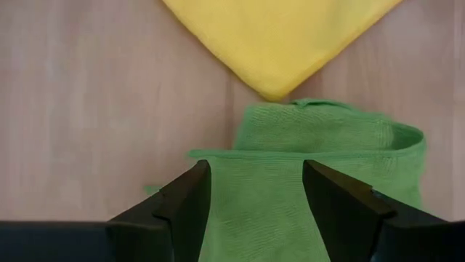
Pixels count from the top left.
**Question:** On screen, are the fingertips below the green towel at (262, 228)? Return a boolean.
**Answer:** false

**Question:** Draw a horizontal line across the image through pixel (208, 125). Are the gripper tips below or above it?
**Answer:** below

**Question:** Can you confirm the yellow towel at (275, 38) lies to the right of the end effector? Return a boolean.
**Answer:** true

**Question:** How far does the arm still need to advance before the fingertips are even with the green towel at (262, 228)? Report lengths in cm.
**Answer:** 2.7 cm

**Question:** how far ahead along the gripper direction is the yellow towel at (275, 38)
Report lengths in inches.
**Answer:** 3.0 in

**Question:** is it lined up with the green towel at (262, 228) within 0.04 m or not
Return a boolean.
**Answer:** false

